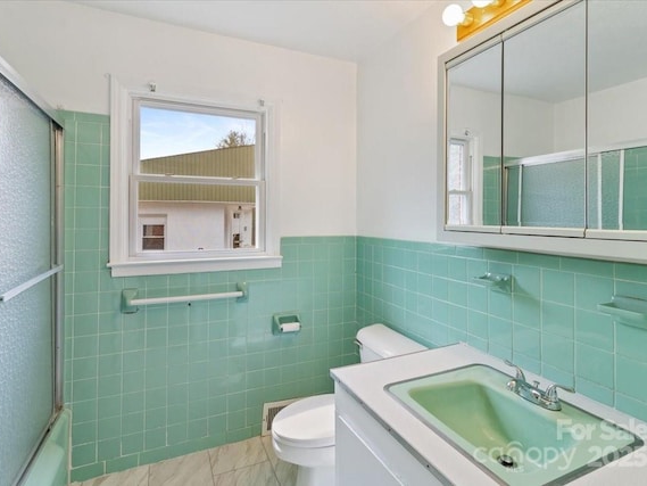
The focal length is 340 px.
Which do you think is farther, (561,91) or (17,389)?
(17,389)

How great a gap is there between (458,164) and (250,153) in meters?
1.30

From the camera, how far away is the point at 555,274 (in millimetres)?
1189

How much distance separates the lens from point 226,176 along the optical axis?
2065mm

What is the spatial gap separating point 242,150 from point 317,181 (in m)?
0.52

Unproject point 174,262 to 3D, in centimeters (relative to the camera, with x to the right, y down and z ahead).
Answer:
(-82, 11, 184)

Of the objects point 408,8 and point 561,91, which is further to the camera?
point 408,8

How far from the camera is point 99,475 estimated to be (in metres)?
1.72

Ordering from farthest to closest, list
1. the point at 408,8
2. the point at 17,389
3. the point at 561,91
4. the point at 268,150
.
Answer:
1. the point at 268,150
2. the point at 408,8
3. the point at 17,389
4. the point at 561,91

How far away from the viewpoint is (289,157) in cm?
215

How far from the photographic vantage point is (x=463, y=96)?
132cm

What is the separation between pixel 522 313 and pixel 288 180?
145 cm

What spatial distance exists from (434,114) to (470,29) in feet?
1.31

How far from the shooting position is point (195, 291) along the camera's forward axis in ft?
6.26

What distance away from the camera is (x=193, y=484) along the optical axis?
67.4 inches

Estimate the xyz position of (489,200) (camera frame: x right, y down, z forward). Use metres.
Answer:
(0.58, -0.15, 1.22)

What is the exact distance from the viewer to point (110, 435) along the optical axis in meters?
1.75

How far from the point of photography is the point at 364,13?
1764 millimetres

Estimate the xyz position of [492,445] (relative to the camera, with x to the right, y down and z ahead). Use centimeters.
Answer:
(53, 64, 109)

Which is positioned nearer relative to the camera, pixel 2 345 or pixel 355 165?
pixel 2 345

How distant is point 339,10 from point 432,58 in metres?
0.54

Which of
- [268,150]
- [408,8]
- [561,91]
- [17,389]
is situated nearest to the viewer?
[561,91]

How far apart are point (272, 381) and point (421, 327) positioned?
1.00 m
